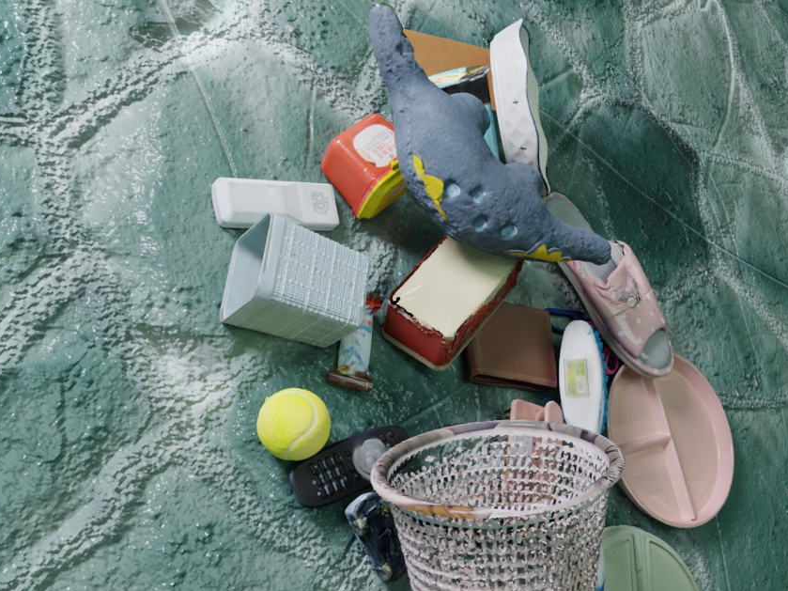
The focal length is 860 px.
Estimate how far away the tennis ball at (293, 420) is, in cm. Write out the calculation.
Opposite edges: (256, 424), (330, 424)
True size across the view ≈ 6.8 cm
Size in the image = 330 - 256 = 74 px
Distance = focal length * true size / size in the image = 860 * 6.8 / 74 = 79.0 cm
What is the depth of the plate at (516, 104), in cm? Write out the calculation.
Opposite edges: (520, 18), (546, 189)
True size across the view ≈ 20.5 cm
Size in the image = sqrt((546 - 520)^2 + (189 - 18)^2) = 173 px
Distance = focal length * true size / size in the image = 860 * 20.5 / 173 = 101.9 cm
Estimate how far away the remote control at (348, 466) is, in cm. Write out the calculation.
Opposite edges: (294, 494), (408, 437)
True size across the view ≈ 12.3 cm
Size in the image = sqrt((408 - 294)^2 + (494 - 437)^2) = 127 px
Distance = focal length * true size / size in the image = 860 * 12.3 / 127 = 83.3 cm
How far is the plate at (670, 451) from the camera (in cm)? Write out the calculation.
Opposite edges: (674, 354), (674, 526)
True size across the view ≈ 22.0 cm
Size in the image = 526 - 354 = 172 px
Distance = focal length * true size / size in the image = 860 * 22.0 / 172 = 110.0 cm
